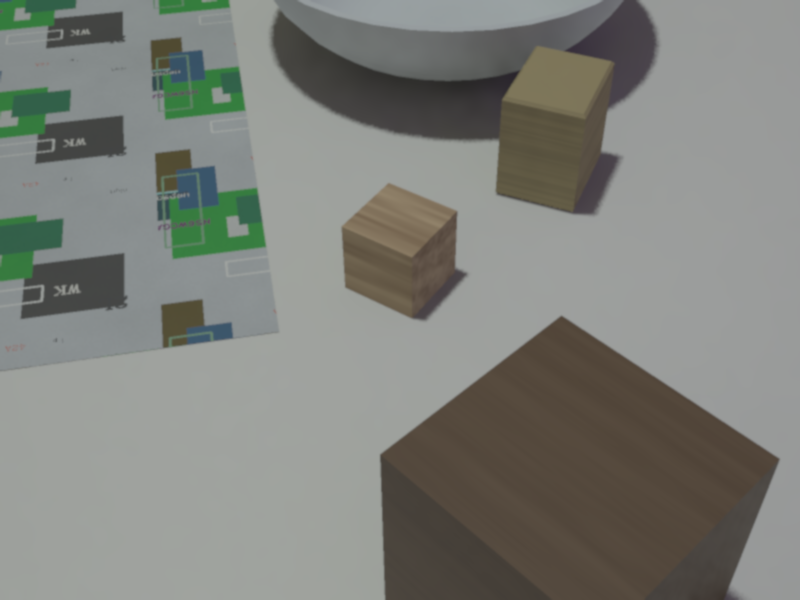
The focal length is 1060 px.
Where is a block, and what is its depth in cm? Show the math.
Pixel: (399, 249)
Endpoints: (373, 300), (422, 197)
Apparent size = sqrt((422 - 373)^2 + (300 - 197)^2) = 114 px
Real size ≈ 3.5 cm
Depth = focal length * real size / apparent size = 1060 * 3.5 / 114 = 32.5 cm
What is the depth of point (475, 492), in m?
0.21
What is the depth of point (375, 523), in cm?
27.2
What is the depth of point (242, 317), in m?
0.33
